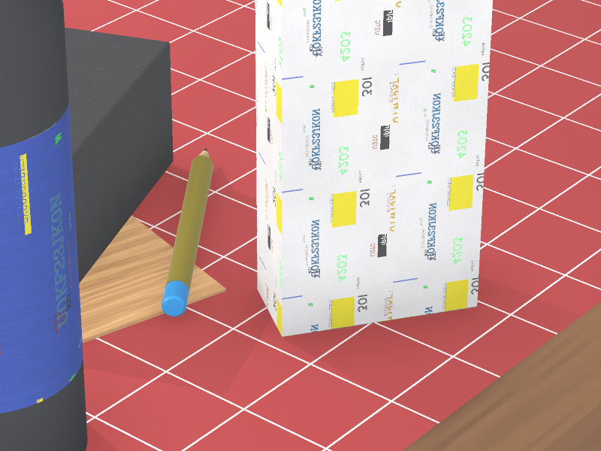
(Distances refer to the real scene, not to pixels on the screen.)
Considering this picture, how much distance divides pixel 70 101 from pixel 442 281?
18.5 centimetres

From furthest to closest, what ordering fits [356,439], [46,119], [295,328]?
1. [295,328]
2. [356,439]
3. [46,119]

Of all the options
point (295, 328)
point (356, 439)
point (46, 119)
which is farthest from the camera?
point (295, 328)

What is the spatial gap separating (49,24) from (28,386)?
5.54 inches

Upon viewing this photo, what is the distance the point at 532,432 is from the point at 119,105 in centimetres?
58.9

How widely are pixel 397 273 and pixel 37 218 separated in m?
0.202

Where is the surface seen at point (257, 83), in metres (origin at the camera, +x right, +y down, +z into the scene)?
(-0.018, -0.059, 0.913)

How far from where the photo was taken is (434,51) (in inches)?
34.89

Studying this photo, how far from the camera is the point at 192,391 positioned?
2.949 feet

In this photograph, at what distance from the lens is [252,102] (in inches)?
44.27

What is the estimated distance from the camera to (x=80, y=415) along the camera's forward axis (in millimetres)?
850

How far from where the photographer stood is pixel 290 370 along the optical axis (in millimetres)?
913

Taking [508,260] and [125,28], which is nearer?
[508,260]

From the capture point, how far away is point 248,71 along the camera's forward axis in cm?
115.6

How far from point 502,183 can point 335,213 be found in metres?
0.164

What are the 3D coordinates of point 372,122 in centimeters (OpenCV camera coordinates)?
(2.9, -4.2, 89.4)

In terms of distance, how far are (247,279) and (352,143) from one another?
0.351 feet

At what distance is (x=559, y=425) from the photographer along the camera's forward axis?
41.6cm

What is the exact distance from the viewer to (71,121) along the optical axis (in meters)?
0.963

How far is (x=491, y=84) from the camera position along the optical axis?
45.01 inches

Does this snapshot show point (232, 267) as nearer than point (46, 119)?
No

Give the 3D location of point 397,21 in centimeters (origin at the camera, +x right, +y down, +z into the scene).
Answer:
(3.9, -8.1, 87.5)

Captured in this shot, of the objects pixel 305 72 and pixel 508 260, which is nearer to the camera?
pixel 305 72
